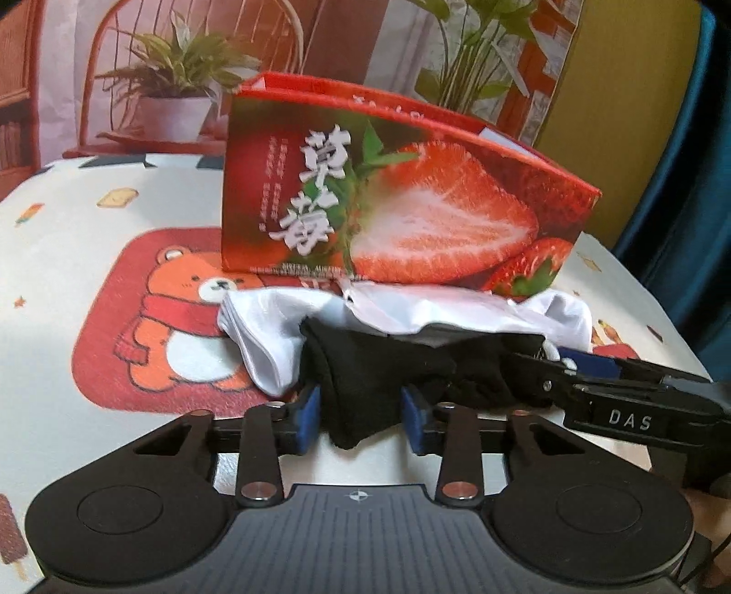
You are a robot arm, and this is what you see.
Can you tell if point x=152, y=168 is more than 20 cm away from the camera? Format: JSON
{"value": true}
Can you tell if point x=375, y=125 is more than 30 cm away from the camera? Format: JSON
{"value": false}
Can you tell if point x=397, y=180 is more than 10 cm away from the camera? Format: JSON
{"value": true}
Can you tell if point x=489, y=75 is more than 25 cm away from the camera? Format: JSON
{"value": true}
Can you tell if point x=484, y=228 is more than 10 cm away from the camera? Format: JSON
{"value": true}
Can you tell if point x=157, y=348 is more than 8 cm away from the camera? Format: JSON
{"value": true}
